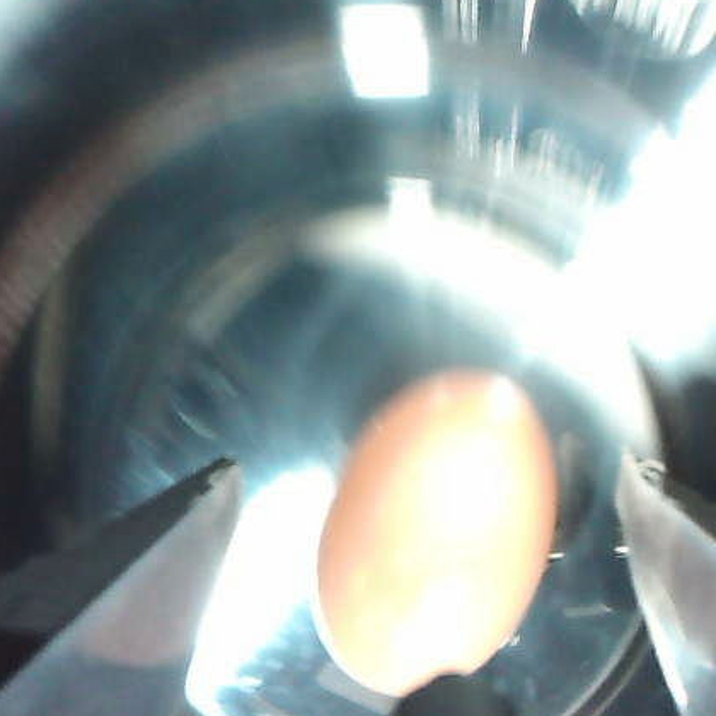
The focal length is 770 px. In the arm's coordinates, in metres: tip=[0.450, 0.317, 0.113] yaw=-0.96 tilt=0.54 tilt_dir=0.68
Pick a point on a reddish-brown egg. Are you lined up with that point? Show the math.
Reddish-brown egg: pixel (435, 527)
Spot straight below the gripper: (447, 473)
Offset right in the picture: about -0.002 m
Offset up in the picture: about -0.012 m
Picture right, in the arm's axes = (cos(yaw), sin(yaw)) = (cos(-0.96), sin(-0.96)) = (0.574, -0.819)
Picture up, in the arm's axes = (-sin(yaw), cos(yaw)) = (0.819, 0.574)
Move = offset right * picture right + offset up * picture up = -0.002 * (0.574, -0.819) + (-0.012) * (0.819, 0.574) = (-0.011, -0.005) m
Goal = tip + move = (0.450, 0.317) + (-0.011, -0.005) = (0.439, 0.312) m
Length of the move = sqrt((-0.011)^2 + (-0.005)^2) = 0.012 m
Lined up (within 0.02 m)? 0.012 < 0.02, so yes
